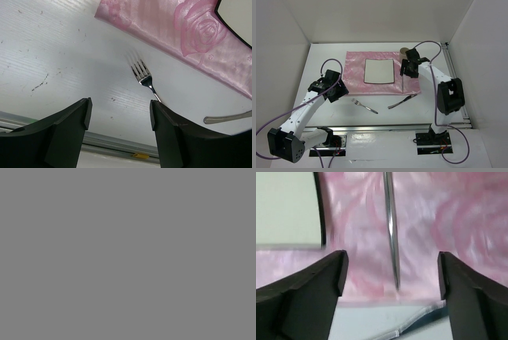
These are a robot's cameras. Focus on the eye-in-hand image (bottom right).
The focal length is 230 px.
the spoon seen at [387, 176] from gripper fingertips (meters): 0.084
